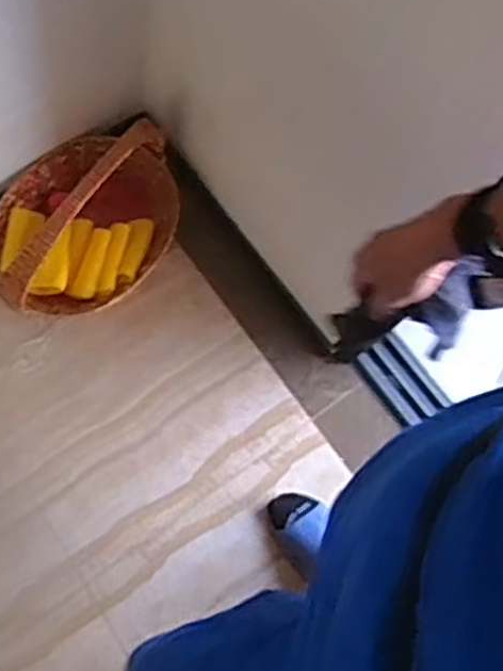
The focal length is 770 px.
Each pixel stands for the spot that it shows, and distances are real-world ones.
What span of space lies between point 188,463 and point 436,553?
3.342ft

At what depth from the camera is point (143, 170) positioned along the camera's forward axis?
1.460 metres

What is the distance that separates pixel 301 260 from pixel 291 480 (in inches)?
15.54

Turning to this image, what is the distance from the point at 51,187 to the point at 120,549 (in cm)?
68.1

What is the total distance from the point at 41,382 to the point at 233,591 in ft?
1.624

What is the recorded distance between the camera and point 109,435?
4.670ft

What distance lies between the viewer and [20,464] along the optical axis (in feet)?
4.553

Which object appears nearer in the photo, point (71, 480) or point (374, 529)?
point (374, 529)

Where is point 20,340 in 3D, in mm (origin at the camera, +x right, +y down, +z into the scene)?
(-435, 8, 1410)

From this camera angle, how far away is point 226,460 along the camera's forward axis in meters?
1.440

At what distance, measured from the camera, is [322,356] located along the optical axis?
4.957 feet

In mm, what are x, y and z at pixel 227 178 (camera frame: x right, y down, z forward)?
(-47, -294, 1414)

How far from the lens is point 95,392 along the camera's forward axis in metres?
1.432

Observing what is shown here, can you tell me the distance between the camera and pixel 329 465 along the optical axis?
4.770 feet

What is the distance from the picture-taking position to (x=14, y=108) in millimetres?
1381

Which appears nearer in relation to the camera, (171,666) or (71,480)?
(171,666)

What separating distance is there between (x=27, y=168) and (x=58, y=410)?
1.533 ft

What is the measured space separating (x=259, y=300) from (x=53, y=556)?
0.600 m

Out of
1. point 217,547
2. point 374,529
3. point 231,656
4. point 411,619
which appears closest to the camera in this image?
point 411,619

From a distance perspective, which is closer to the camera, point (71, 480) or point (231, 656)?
point (231, 656)

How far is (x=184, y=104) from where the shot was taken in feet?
4.634

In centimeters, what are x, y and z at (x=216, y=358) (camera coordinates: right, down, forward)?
(-7.1, 3.9, 148.4)

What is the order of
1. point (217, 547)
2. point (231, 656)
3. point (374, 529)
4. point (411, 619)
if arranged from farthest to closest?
point (217, 547) > point (231, 656) > point (374, 529) > point (411, 619)
